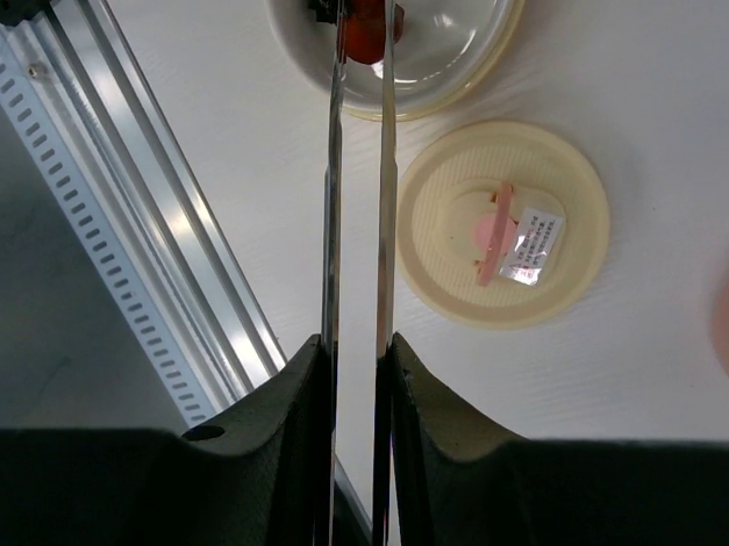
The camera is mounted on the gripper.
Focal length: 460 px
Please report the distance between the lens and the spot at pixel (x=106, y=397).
The camera is 42.8cm from the spot at pixel (x=106, y=397).
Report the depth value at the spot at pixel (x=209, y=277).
34.0cm from the camera.
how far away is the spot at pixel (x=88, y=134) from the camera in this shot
Depth: 32.5cm.
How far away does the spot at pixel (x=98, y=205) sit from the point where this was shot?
Estimated at 34.8cm.
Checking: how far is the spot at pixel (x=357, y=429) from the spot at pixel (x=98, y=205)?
Roughly 26.2cm.
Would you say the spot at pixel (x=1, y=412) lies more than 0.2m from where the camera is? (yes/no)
yes
